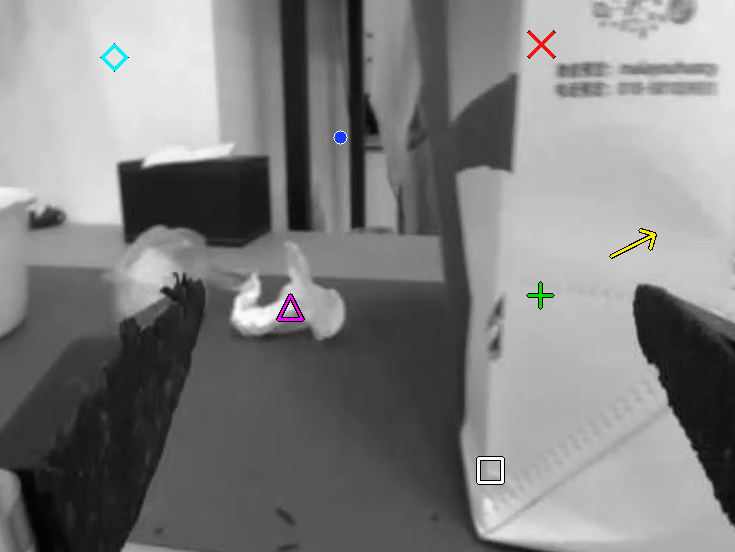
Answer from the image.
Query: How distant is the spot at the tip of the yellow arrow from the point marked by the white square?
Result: Roughly 10.8 centimeters
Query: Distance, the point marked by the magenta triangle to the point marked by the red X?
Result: Roughly 30.7 centimeters
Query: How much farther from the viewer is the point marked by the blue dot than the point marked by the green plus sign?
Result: Roughly 130.8 centimeters
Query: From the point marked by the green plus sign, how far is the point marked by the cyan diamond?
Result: Roughly 94.8 centimeters
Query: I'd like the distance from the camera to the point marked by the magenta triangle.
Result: Roughly 47.1 centimeters
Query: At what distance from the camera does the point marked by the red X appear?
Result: Roughly 21.6 centimeters
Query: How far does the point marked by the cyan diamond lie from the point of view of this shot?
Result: Roughly 95.0 centimeters
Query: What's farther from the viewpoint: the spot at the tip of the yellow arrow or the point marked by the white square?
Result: The point marked by the white square
